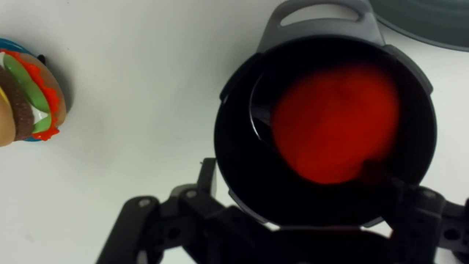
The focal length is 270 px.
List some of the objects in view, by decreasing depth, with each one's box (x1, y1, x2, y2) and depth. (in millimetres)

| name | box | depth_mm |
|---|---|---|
| blue plate | [0, 38, 41, 142] | 229 |
| toy hamburger | [0, 48, 66, 146] | 206 |
| black pot | [214, 0, 436, 226] | 179 |
| dark gray plate | [369, 0, 469, 51] | 165 |
| red round object | [271, 63, 399, 184] | 138 |

